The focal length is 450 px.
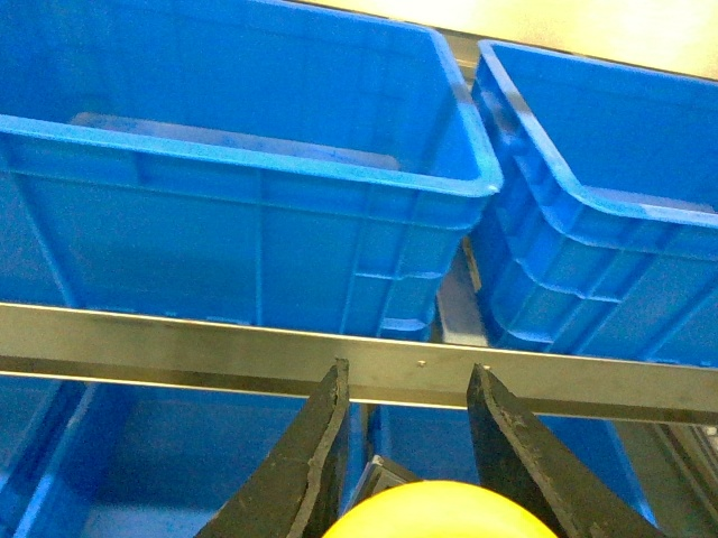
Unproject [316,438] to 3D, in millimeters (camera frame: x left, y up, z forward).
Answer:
(8, -26, 75)

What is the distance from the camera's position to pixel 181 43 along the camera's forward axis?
0.487 m

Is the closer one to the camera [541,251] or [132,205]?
[132,205]

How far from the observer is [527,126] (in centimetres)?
34.5

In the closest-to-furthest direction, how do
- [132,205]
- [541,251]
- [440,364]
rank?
1. [132,205]
2. [541,251]
3. [440,364]

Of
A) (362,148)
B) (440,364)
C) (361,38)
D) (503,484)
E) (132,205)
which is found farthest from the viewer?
(362,148)

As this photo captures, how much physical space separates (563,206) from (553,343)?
0.414 ft

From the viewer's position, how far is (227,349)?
35.3cm

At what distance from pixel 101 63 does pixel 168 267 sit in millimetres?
346

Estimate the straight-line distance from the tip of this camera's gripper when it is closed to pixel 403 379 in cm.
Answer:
29.6

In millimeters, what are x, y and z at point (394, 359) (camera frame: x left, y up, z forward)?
(-22, -65, 370)

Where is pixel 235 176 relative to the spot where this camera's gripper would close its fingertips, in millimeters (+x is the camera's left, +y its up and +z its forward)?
(84, 81, 153)

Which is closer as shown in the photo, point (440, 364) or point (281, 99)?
point (440, 364)

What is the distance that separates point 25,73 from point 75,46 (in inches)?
2.84

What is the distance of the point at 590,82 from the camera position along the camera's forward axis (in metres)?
0.531

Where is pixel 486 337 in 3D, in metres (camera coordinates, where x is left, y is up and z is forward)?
(-0.099, -0.049, 0.377)

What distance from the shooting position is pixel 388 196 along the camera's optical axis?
264 mm

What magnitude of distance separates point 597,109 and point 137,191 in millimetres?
532

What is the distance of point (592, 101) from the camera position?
21.50 inches

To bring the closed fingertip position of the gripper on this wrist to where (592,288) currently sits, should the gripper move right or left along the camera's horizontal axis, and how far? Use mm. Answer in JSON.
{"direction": "right", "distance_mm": 152}

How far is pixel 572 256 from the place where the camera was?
0.308 m

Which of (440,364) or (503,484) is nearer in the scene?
(503,484)

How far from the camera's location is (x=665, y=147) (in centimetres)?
59.1

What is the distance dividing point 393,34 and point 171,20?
234 millimetres

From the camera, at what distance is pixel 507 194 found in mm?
380

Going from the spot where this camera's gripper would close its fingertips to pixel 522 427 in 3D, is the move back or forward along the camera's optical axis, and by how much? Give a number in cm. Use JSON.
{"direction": "back", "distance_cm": 2.4}

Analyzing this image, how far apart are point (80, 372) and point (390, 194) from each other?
12.00 inches
